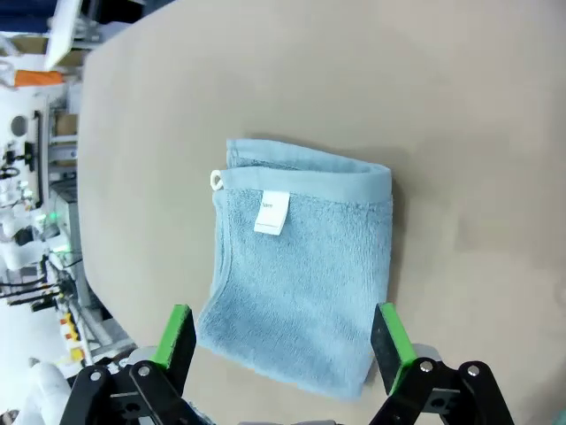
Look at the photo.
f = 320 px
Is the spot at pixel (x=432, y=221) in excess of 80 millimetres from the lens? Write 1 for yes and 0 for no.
1
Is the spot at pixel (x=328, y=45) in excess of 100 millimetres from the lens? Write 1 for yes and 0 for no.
1
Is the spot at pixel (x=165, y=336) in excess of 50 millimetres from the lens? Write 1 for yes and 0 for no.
1
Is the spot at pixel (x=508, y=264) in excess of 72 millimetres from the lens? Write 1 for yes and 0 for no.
1
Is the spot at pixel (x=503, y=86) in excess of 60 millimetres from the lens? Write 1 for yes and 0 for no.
1
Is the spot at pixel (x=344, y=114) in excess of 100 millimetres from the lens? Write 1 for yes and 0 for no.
1
